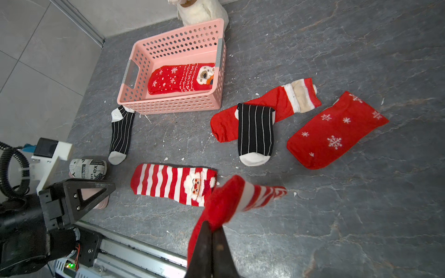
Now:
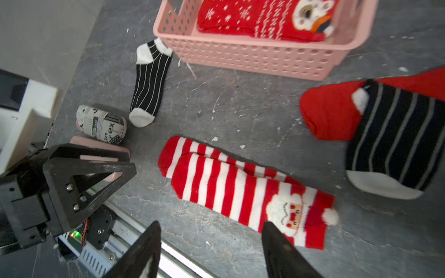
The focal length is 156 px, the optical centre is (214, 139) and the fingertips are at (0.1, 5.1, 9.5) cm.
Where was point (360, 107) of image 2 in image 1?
[238, 118]
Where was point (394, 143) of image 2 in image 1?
[256, 134]
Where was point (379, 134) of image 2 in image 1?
[248, 131]
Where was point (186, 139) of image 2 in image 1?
[147, 164]
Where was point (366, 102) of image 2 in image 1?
[238, 115]
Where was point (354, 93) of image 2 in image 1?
[235, 112]
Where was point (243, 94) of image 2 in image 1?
[179, 126]
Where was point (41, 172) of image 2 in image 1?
[61, 188]
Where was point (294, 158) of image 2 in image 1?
[212, 157]
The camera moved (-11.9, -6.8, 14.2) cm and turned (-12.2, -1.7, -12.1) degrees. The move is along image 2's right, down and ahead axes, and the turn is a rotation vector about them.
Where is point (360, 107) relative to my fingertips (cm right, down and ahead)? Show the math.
Match in image 1: (238, 118)
Lens distortion: small
Corrected for the turn = (238, 118) rotated by (12.2, 1.7, 12.1) degrees = (252, 89)
Disparity in x = 252 − 360 = -108 px
Pixels from centre = 252 − 214 = 38 px
Depth = (focal length × move right − pixels from centre × move ahead) / disparity = (156 × (-11.9) − 38 × 14.2) / (-108) = (-1856.4 − 539.6) / (-108) = -2396 / (-108) = 22.2 cm
Right of the camera ≈ 20.8 cm
Down from the camera ≈ -4.3 cm
Offset = (right, down, depth) − fingertips = (20.8, -4.3, 22.2) − (0.1, 5.1, 9.5) = (20.7, -9.4, 12.7) cm
Would the fingertips close on that exact spot? no
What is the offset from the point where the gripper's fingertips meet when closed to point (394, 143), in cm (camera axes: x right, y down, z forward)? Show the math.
Match in image 1: (256, 134)
Lens distortion: small
Corrected for the turn = (256, 134) rotated by (12.2, 1.7, 12.1) degrees = (266, 110)
Disparity in x = 266 − 394 = -128 px
Pixels from centre = 266 − 214 = 52 px
Depth = (focal length × move right − pixels from centre × move ahead) / disparity = (156 × (-11.9) − 52 × 14.2) / (-128) = (-1856.4 − 738.4) / (-128) = -2594.8 / (-128) = 20.3 cm
Right of the camera ≈ 23.6 cm
Down from the camera ≈ 0.5 cm
Offset = (right, down, depth) − fingertips = (23.6, 0.5, 20.3) − (0.1, 5.1, 9.5) = (23.5, -4.6, 10.8) cm
Would the fingertips close on that exact spot? no
